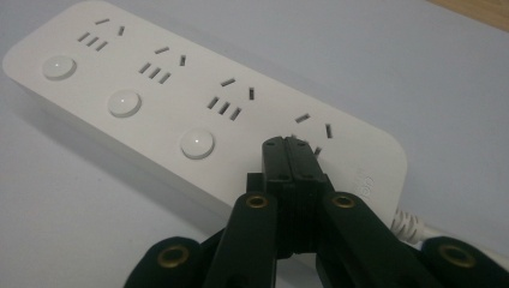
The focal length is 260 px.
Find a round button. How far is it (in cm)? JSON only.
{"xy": [197, 142], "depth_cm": 11.5}
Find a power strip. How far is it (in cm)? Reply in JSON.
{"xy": [180, 108], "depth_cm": 12.4}
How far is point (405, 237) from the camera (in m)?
0.112
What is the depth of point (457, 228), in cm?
13.9
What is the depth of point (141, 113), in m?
0.122
